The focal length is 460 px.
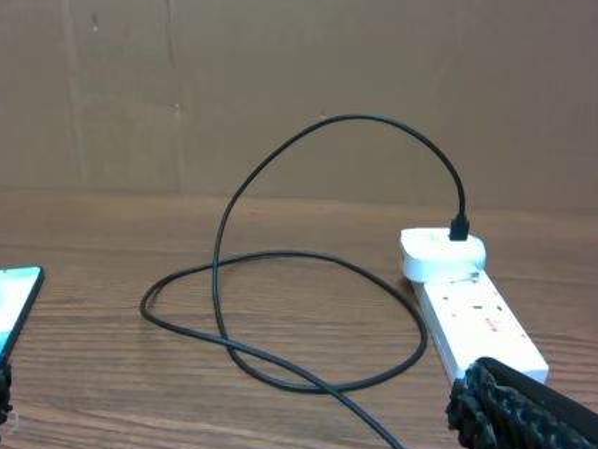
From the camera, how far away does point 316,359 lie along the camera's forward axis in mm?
368

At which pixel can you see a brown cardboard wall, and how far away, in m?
(217, 53), 0.564 m

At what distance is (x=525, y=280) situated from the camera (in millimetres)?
482

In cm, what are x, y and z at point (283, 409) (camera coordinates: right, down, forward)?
(-1.2, 12.6, 32.1)

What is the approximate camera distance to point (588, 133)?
59.7 cm

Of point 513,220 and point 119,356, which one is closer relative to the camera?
point 119,356

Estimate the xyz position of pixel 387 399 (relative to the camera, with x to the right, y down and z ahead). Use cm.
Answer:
(6.0, 12.2, 33.7)

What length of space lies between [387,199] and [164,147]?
0.31 metres

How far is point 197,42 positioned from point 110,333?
369 millimetres

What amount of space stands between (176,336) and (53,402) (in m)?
0.10

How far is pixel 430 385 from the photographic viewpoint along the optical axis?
13.88 inches

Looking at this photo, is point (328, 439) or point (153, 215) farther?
point (153, 215)

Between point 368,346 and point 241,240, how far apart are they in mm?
206

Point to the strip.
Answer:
(477, 321)

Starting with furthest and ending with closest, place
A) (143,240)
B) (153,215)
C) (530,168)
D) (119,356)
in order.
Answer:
(530,168)
(153,215)
(143,240)
(119,356)

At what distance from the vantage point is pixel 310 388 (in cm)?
33.6

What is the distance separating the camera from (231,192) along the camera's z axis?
641 millimetres

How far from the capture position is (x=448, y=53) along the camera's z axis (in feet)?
1.84

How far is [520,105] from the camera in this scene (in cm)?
58.4
